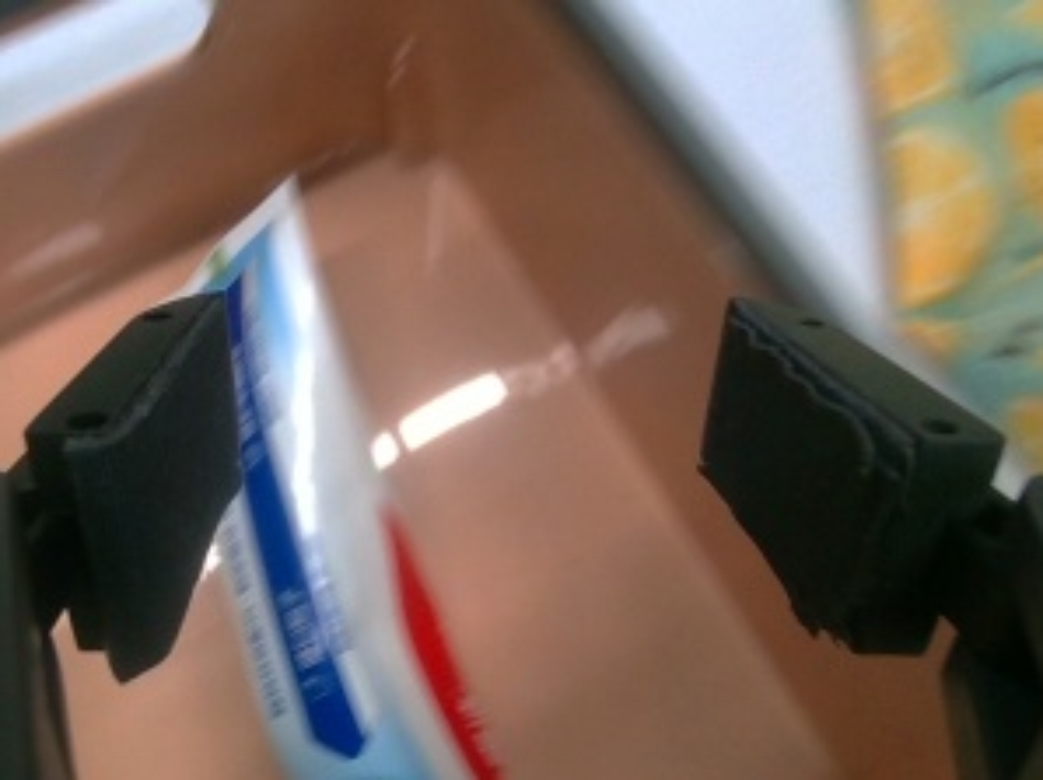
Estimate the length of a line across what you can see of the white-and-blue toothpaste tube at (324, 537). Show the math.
Actual size ≈ 3.3 cm
Opposite edges: (230, 571), (388, 515)
Size in pixels = √((388 − 230)² + (571 − 515)²) = 168 px
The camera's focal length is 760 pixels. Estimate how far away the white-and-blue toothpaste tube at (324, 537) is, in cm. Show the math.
Depth = focal length × actual size / size in pixels = 760 × 3.3 / 168 = 14.9 cm
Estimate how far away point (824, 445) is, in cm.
8.6
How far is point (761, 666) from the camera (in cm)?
17.8
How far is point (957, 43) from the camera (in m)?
0.204
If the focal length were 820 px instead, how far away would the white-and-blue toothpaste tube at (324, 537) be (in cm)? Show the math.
Depth = focal length × actual size / size in pixels = 820 × 3.3 / 168 = 16.1 cm
